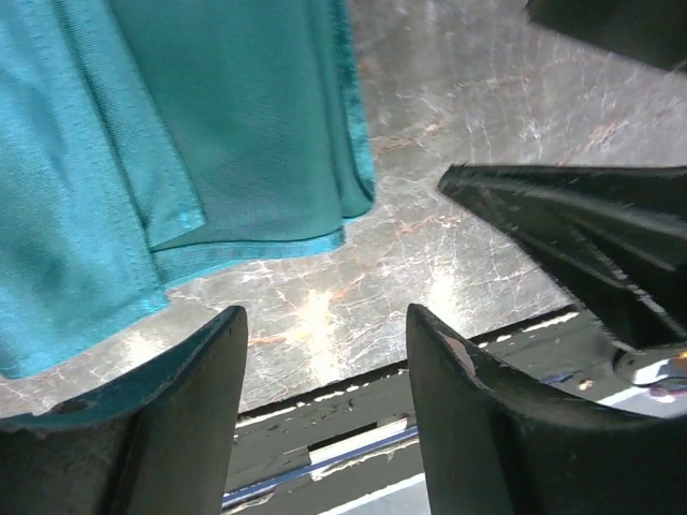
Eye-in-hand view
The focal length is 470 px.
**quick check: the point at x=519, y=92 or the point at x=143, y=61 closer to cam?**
point at x=143, y=61

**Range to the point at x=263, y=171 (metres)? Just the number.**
0.19

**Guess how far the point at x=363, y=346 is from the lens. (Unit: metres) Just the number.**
0.27

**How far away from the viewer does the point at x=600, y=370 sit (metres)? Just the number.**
0.37

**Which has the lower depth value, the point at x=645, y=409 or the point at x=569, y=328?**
point at x=569, y=328

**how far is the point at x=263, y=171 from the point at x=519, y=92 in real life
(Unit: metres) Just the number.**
0.13

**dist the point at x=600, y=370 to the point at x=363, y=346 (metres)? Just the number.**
0.23

